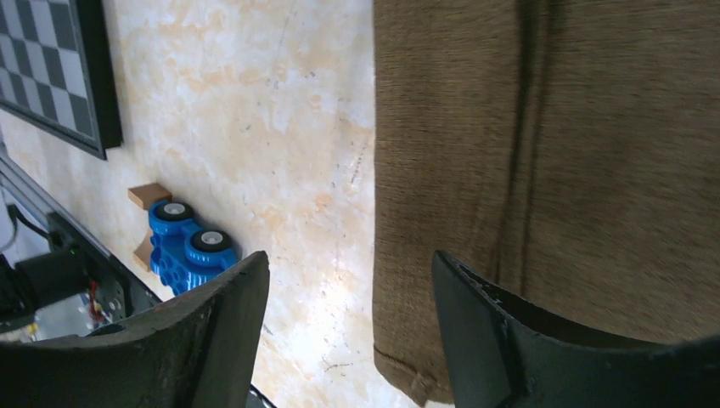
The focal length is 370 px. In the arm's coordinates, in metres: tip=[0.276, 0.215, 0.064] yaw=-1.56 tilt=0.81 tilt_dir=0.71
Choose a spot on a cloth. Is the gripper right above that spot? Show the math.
Cloth: at (548, 98)
Going straight down, the gripper lands at: (388, 234)
Error right in the picture ≈ 0.059 m
Error up in the picture ≈ 0.063 m
Picture right, in the arm's axes = (cos(yaw), sin(yaw)) = (cos(-1.56), sin(-1.56)) = (0.011, -1.000)
Picture up, in the arm's axes = (-sin(yaw), cos(yaw)) = (1.000, 0.011)
Move = error right × picture right + error up × picture up = 0.059 × (0.011, -1.000) + 0.063 × (1.000, 0.011) = (0.064, -0.058) m
Target = tip + move = (0.276, 0.215) + (0.064, -0.058) = (0.340, 0.157) m
Length of the move = √(0.064² + (-0.058)²) = 0.086 m
Lined up (within 0.02 m)? 0.086 ≥ 0.02, so no
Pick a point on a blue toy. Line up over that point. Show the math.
Blue toy: at (194, 254)
Going straight down, the gripper lands at: (388, 234)
Error right in the picture ≈ -0.152 m
Error up in the picture ≈ -0.044 m
Picture right, in the arm's axes = (cos(yaw), sin(yaw)) = (cos(-1.56), sin(-1.56)) = (0.011, -1.000)
Picture up, in the arm's axes = (-sin(yaw), cos(yaw)) = (1.000, 0.011)
Move = error right × picture right + error up × picture up = -0.152 × (0.011, -1.000) + (-0.044) × (1.000, 0.011) = (-0.046, 0.152) m
Target = tip + move = (0.276, 0.215) + (-0.046, 0.152) = (0.230, 0.367) m
Length of the move = √((-0.046)² + 0.152²) = 0.159 m
Lined up to begin with (within 0.02 m)? 0.159 ≥ 0.02, so no
